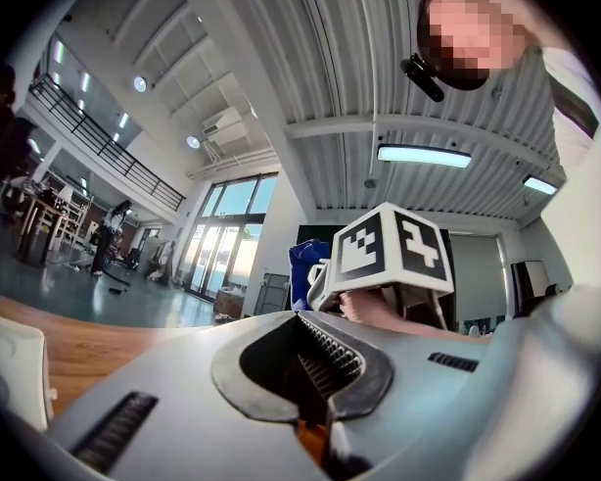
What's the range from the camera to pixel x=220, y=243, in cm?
439.5
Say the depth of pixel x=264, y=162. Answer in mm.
4671
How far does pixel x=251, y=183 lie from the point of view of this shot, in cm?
513.0
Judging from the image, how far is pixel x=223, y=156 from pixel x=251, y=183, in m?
1.923
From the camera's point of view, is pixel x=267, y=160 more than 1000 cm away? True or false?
False
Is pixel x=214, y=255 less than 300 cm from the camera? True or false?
False
